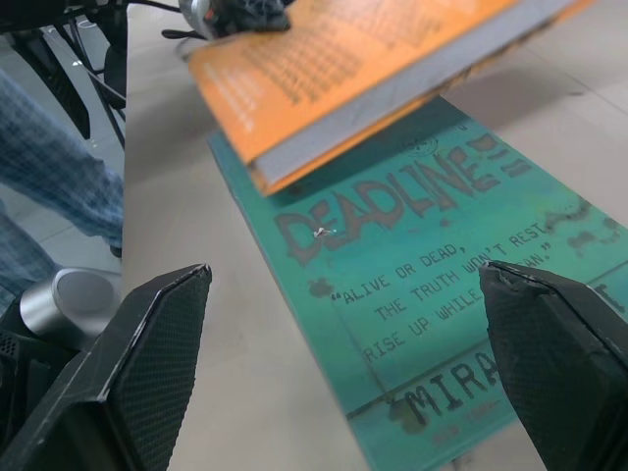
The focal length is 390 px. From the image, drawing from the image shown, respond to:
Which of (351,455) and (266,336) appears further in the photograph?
(266,336)

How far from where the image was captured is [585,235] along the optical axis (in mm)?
191

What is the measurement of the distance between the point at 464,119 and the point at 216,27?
0.715 ft

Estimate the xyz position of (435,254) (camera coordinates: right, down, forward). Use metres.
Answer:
(0.065, 0.009, 0.196)

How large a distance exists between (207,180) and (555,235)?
234 mm

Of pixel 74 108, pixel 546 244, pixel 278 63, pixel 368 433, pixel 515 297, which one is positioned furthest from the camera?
pixel 74 108

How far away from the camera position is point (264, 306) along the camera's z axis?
0.225 meters

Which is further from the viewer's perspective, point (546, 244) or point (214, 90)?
point (214, 90)

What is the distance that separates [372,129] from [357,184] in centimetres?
3.5

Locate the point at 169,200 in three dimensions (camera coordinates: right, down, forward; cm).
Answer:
(-10.5, -2.7, 29.4)

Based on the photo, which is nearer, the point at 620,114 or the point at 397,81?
the point at 397,81

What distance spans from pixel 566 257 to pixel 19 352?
365 mm

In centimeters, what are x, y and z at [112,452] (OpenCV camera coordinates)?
(-3.0, 3.3, 5.8)

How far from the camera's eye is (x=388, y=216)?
8.47 inches

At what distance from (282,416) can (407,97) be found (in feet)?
0.585

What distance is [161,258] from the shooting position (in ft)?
0.848

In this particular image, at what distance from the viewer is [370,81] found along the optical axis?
0.671 ft

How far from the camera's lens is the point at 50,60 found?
81.7cm

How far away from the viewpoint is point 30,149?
0.821 meters

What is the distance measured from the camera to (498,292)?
0.089 meters

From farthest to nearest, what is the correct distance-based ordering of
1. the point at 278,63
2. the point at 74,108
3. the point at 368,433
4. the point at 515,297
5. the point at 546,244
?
the point at 74,108 → the point at 278,63 → the point at 546,244 → the point at 368,433 → the point at 515,297

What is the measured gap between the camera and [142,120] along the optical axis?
14.70 inches

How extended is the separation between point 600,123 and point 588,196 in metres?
0.078
